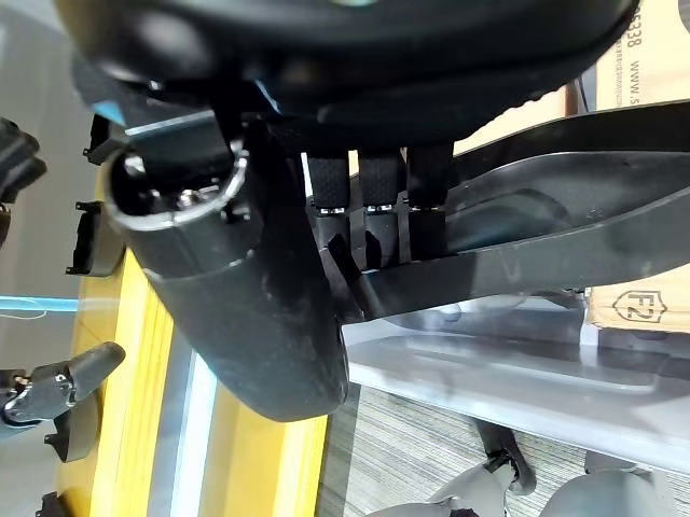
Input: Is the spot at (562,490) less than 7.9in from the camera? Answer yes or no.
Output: No
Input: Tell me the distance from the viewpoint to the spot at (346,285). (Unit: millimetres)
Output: Approx. 113mm
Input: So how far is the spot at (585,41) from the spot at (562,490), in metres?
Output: Approx. 0.375m
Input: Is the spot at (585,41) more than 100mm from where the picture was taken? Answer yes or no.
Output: No
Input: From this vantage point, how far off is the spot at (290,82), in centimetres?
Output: Approx. 5.2cm
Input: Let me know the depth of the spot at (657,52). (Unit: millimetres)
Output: Approx. 248mm
